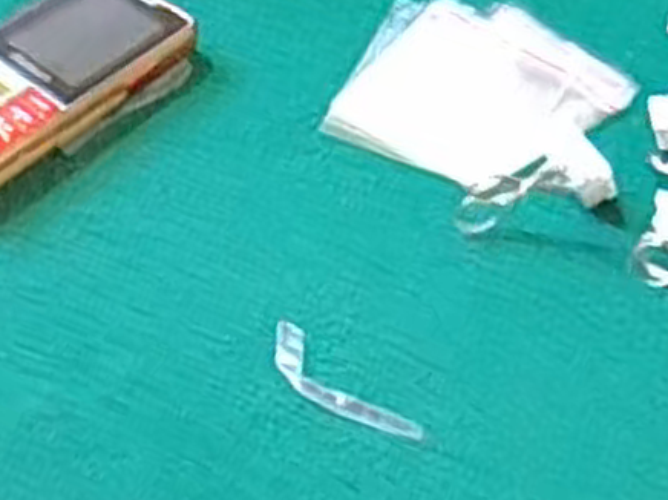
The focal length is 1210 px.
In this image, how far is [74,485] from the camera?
362 millimetres

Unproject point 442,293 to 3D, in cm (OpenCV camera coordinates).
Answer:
(3.7, 1.4, 42.0)

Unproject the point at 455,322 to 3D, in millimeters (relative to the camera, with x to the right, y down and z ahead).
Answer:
(41, 24, 413)

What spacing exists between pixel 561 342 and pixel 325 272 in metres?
0.082

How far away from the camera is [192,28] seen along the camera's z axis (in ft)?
1.537

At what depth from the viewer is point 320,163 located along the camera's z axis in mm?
452

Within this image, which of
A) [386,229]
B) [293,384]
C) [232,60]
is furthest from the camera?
[232,60]

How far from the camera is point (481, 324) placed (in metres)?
0.414

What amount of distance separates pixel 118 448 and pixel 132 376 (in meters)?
0.025

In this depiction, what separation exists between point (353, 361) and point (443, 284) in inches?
1.83

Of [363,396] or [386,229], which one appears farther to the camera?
[386,229]

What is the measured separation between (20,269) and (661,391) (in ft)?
0.705

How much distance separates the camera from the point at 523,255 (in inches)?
17.10

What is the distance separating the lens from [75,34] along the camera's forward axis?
0.460 metres

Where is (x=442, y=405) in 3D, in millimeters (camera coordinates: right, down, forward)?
(34, 49, 392)

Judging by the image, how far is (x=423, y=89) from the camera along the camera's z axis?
483mm

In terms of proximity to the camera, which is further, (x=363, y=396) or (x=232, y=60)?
(x=232, y=60)

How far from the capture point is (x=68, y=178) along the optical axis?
1.428 ft

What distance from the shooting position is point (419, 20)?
509 millimetres

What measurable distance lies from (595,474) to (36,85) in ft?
0.768

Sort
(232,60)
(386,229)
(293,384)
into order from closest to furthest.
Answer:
(293,384), (386,229), (232,60)
